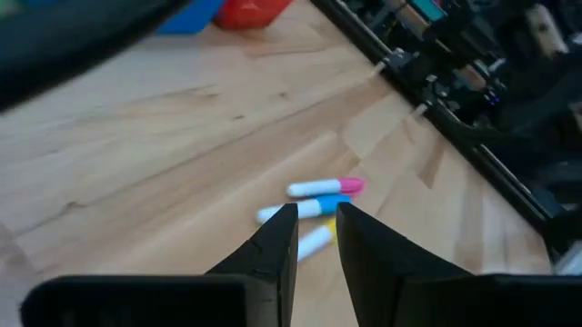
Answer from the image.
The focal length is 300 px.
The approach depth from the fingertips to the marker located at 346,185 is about 5.2 in.
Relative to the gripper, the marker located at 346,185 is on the right.
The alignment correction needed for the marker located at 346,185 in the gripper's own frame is 1.4 in right and 1.8 in down.
